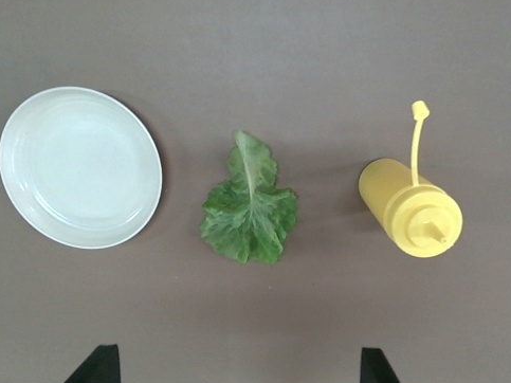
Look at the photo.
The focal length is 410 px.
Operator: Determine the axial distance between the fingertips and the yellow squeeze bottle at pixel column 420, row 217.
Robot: 18.7 cm
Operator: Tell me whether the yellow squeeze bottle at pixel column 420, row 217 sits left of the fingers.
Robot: no
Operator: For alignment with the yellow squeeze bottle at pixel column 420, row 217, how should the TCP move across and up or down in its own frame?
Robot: 13.9 cm right, then 3.1 cm up
